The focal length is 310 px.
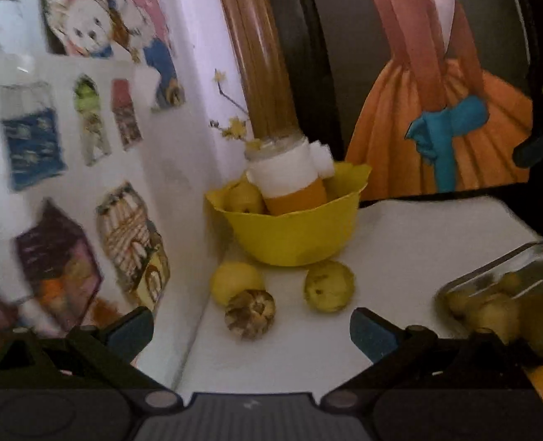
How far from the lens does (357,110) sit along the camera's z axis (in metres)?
0.667

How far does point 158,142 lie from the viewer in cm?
29.6

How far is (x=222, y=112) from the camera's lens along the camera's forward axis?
1.466ft

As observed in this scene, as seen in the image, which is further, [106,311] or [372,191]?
[372,191]

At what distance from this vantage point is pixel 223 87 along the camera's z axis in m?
0.449

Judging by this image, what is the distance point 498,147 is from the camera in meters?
0.657

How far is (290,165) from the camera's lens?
0.360 metres

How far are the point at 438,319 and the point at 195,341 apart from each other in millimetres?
251

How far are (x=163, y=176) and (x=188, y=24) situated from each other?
306 mm

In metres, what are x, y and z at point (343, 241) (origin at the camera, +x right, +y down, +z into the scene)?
(0.095, 0.027, 0.397)

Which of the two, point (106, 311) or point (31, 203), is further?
point (106, 311)

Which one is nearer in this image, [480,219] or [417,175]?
[480,219]

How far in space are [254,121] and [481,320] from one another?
42.2cm

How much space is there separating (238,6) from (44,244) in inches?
17.58

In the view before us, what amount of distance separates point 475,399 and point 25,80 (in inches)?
9.22

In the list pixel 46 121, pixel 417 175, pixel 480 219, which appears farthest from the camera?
pixel 417 175

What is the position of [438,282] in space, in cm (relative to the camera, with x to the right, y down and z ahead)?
(19.3, 6.9, 31.5)

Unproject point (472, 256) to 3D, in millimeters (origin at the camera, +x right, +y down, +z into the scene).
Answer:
(264, 43, 342)

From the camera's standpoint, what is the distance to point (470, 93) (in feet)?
2.000

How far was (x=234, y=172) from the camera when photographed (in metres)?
0.501

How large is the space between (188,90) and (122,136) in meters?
0.210

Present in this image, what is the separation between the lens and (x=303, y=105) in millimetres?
674

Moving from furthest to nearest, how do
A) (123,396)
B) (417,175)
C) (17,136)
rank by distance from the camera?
(417,175) > (17,136) > (123,396)
